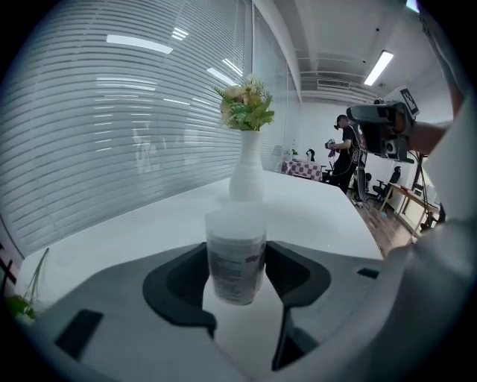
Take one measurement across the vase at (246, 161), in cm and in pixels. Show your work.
True size ~ 17.2 cm
Opposite edges: (246, 130), (246, 201)
Size in the image = 201 - 130 = 71 px
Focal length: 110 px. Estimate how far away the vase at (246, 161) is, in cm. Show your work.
Depth = focal length * true size / size in the image = 110 * 17.2 / 71 = 26.6 cm
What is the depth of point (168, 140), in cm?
31.5
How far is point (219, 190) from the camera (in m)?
0.44
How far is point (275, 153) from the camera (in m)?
1.29
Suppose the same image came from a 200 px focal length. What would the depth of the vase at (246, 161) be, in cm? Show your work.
Depth = focal length * true size / size in the image = 200 * 17.2 / 71 = 48.5 cm
